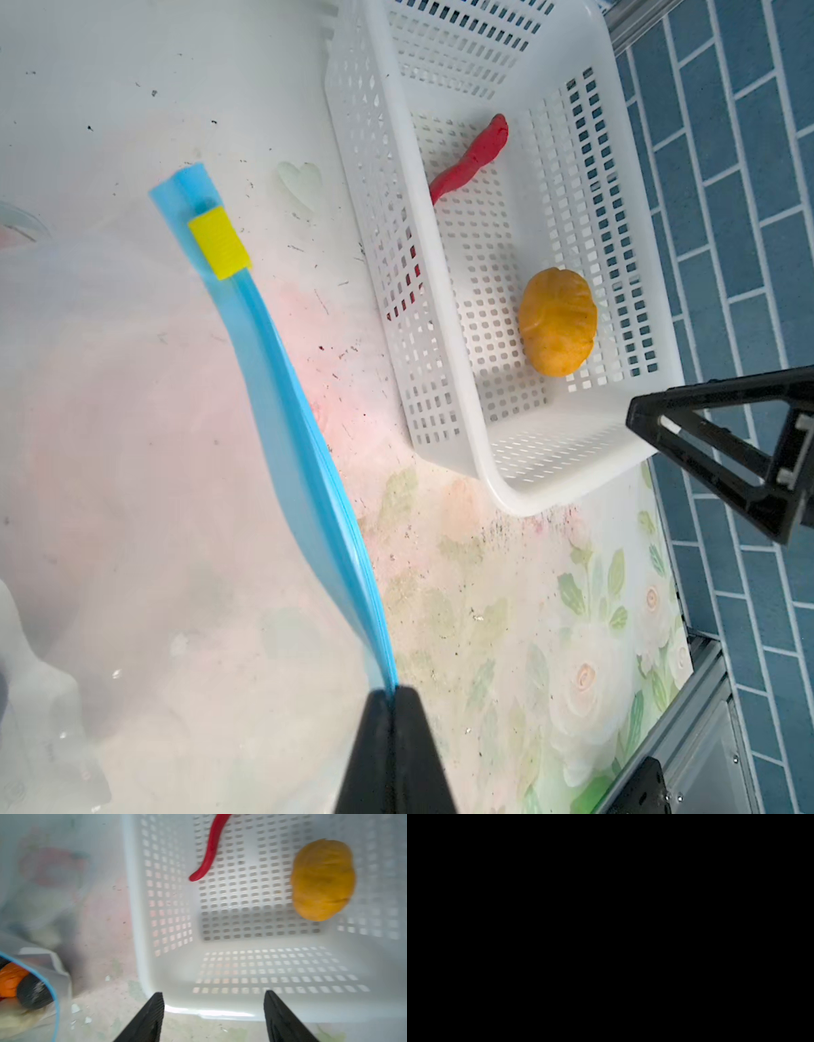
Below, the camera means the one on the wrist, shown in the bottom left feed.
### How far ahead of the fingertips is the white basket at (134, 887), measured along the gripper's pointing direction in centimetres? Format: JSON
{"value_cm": 9.0}

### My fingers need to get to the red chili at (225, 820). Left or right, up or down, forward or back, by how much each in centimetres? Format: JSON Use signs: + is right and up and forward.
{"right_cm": 2.3, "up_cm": 9.8, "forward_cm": 19.8}

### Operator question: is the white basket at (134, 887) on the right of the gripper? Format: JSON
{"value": false}

